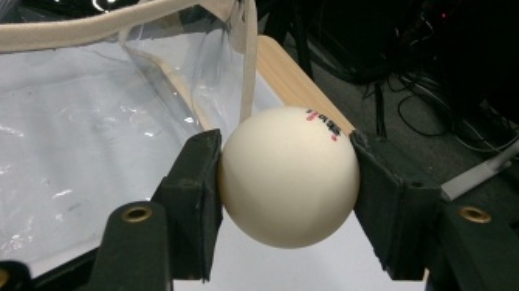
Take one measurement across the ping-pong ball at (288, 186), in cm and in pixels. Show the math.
Real span ≈ 3.7 cm
Opposite edges: (288, 107), (288, 246)
Span in the image = 246 − 107 = 139 px
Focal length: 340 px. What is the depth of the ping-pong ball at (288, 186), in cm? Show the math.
Depth = focal length × real span ÷ span in the image = 340 × 3.7 ÷ 139 = 9.1 cm
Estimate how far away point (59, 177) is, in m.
0.316
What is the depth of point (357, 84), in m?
1.623
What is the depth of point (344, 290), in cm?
31.1
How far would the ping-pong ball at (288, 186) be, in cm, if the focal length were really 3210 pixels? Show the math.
Depth = focal length × real span ÷ span in the image = 3210 × 3.7 ÷ 139 = 85.4 cm
